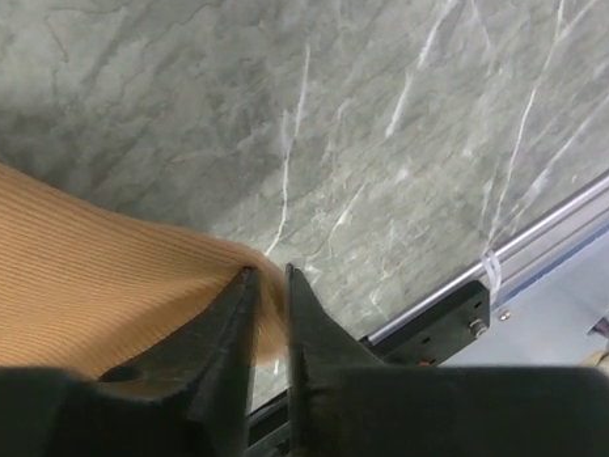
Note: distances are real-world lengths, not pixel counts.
(1) Say how far the point at [596, 169] is from the point at [16, 248].
Solution: Roughly 31.1 cm
(2) Please report the distance between the lens and the point at [132, 56].
Solution: Roughly 13.1 cm
(3) distance from the point at [278, 187] to the point at [294, 261]?
Solution: Roughly 4.5 cm
(4) Report the depth value at the point at [354, 278].
Solution: Roughly 25.7 cm
(5) Which is closer: the point at [596, 169], the point at [294, 261]?
Solution: The point at [294, 261]
(6) Guess how far the point at [16, 248] is from the lens.
Solution: Roughly 14.2 cm
